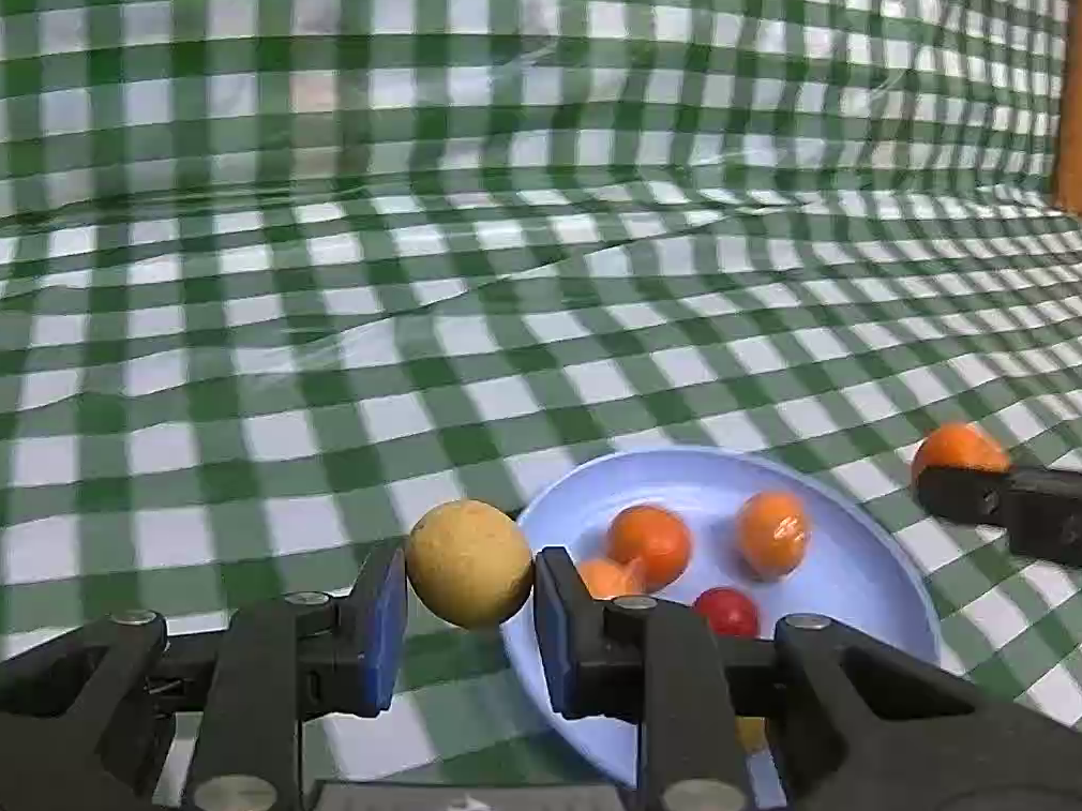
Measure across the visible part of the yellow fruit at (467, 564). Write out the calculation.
Real span ≈ 2.2 cm
Edge pixels: (426, 606), (511, 521)
Span in the image = √((511 − 426)² + (606 − 521)²) = 120 px
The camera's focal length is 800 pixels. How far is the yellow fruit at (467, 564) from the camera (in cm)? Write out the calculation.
Distance from the camera = focal length × real span / span in the image = 800 × 2.2 / 120 = 14.7 cm
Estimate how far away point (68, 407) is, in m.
0.385
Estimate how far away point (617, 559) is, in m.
0.335
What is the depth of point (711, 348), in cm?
51.0
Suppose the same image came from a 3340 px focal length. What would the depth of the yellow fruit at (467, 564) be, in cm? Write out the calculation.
Distance from the camera = focal length × real span / span in the image = 3340 × 2.2 / 120 = 61.2 cm
